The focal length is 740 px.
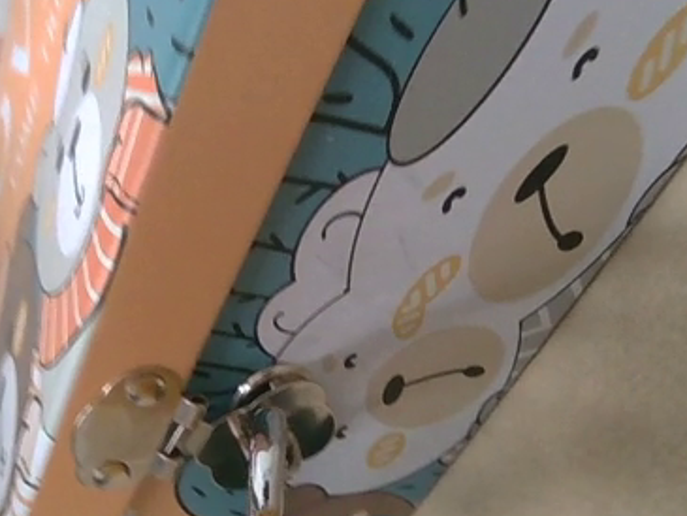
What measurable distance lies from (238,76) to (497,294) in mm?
55

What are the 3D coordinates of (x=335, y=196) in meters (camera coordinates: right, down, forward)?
(-0.001, -0.007, 0.086)

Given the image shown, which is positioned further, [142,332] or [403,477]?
[403,477]

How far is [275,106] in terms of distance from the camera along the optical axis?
7.5cm

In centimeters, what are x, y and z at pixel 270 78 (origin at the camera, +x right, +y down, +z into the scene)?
(-0.7, -1.7, 7.3)

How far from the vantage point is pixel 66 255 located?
93 mm

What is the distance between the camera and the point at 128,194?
0.246 ft

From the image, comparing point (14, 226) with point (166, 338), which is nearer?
point (166, 338)

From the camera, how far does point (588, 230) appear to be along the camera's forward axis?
10.8cm

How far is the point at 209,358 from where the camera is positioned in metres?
0.092

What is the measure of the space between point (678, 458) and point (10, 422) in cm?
9.5

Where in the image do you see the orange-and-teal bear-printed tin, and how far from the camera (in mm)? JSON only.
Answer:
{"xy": [236, 115], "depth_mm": 73}

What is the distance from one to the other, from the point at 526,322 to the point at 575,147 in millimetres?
30

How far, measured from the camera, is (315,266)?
0.091m

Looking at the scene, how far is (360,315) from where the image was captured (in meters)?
0.100

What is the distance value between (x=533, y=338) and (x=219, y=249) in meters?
0.060

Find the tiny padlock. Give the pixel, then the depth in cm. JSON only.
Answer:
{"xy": [268, 451], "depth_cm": 9.5}

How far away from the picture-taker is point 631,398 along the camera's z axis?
0.107 meters

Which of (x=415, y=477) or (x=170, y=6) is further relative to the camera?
(x=415, y=477)
